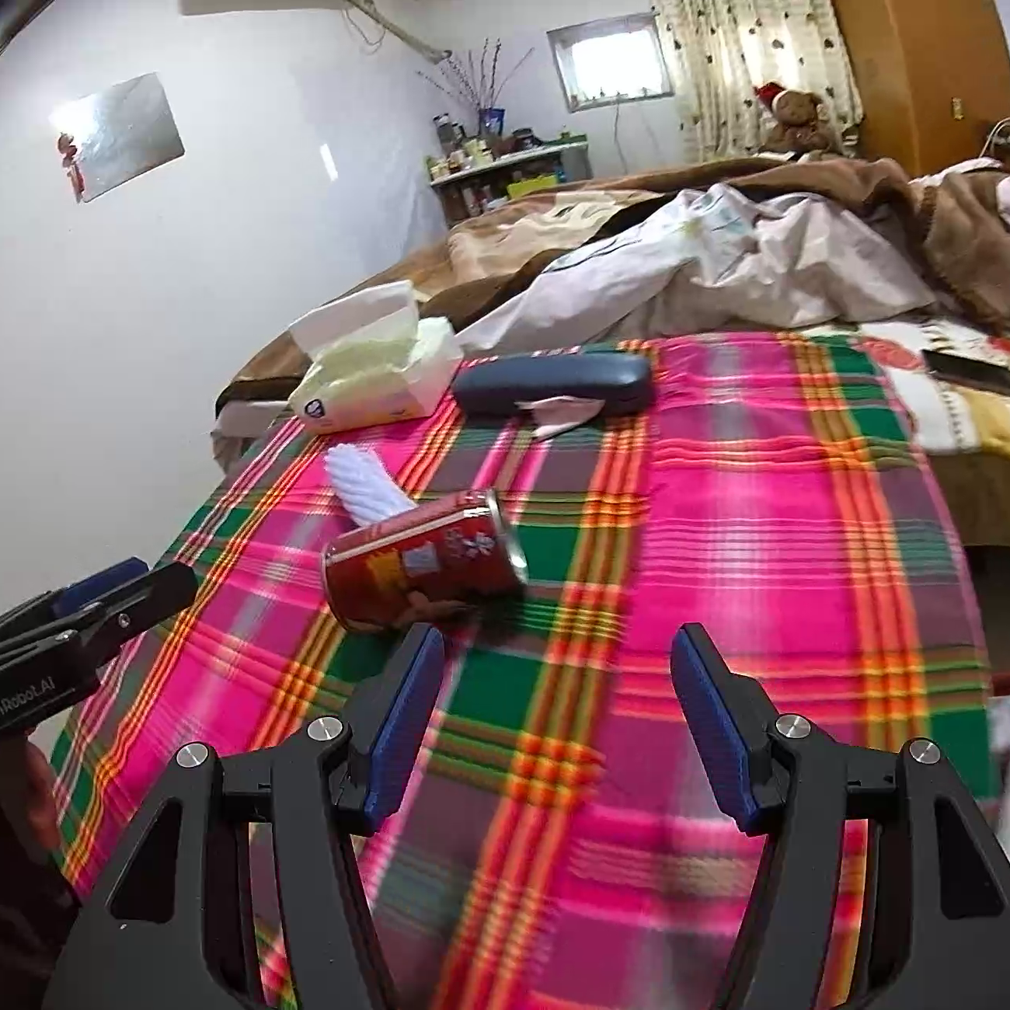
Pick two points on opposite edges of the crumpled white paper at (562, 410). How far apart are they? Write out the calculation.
True size ~ 4.2 cm
Opposite edges: (533, 422), (591, 400)
Size in the image = sqrt((591 - 533)**2 + (422 - 400)**2) = 62 px
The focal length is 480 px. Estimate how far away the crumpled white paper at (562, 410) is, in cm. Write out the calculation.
Depth = focal length * true size / size in the image = 480 * 4.2 / 62 = 32.5 cm
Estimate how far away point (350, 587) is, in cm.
19.5
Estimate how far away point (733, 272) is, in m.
0.525
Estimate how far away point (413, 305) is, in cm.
34.1
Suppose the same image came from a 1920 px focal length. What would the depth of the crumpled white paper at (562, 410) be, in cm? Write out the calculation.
Depth = focal length * true size / size in the image = 1920 * 4.2 / 62 = 130.1 cm
